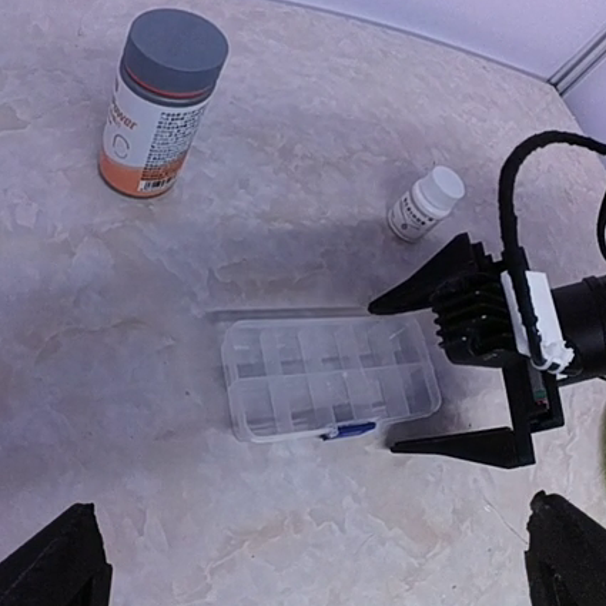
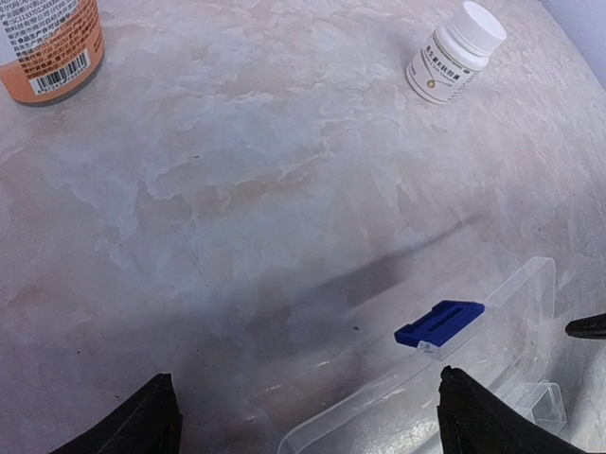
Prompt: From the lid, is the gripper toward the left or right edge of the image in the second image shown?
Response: Left.

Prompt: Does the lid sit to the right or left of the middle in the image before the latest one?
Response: Left.

